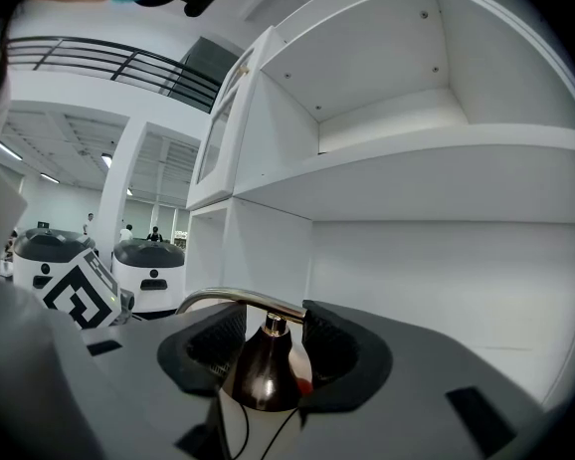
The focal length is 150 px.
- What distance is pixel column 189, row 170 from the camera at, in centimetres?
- about 252.8 centimetres
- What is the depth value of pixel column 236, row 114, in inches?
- about 9.2 inches
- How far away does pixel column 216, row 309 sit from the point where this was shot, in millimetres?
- about 77 millimetres
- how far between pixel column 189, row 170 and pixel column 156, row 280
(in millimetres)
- about 2628 millimetres
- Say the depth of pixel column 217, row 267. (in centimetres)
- about 45.5 centimetres
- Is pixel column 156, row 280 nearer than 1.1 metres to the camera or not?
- yep
